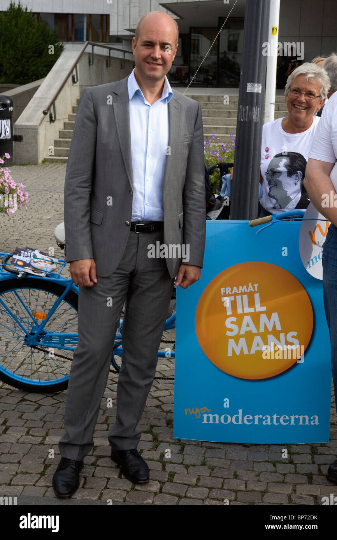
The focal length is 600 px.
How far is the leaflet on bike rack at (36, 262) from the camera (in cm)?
382.2
